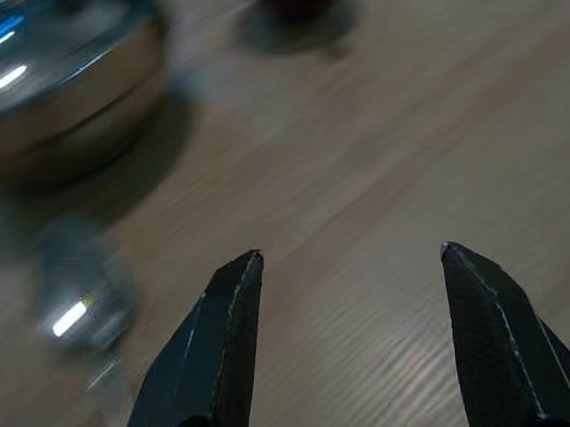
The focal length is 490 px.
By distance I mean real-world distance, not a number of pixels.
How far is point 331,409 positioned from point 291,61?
0.742 ft

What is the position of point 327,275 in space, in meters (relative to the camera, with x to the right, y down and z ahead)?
(0.020, 0.028, 0.220)

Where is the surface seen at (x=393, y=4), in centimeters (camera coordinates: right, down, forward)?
(7.8, -15.2, 34.2)

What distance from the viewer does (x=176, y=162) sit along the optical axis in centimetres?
28.5

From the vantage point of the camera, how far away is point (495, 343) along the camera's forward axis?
0.076 meters

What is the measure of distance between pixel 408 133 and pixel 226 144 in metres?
0.105

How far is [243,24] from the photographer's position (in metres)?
0.362

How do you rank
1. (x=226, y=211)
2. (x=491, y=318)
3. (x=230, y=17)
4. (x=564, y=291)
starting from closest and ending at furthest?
(x=491, y=318) → (x=564, y=291) → (x=226, y=211) → (x=230, y=17)

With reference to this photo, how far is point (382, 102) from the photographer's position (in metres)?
0.283

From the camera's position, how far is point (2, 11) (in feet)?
1.027

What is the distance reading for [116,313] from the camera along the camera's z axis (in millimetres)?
224

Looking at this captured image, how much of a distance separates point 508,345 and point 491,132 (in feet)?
0.669

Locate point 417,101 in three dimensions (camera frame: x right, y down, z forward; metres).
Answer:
(0.077, -0.066, 0.277)

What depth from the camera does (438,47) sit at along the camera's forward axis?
0.994 ft

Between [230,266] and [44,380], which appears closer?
[230,266]

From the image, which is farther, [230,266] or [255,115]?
[255,115]

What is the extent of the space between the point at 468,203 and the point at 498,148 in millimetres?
40

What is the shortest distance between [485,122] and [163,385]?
0.236 meters

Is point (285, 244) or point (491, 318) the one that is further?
point (285, 244)

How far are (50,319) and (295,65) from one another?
0.208m

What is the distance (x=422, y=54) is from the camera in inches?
11.90

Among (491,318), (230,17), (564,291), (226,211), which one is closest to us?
(491,318)

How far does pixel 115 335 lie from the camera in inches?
8.59
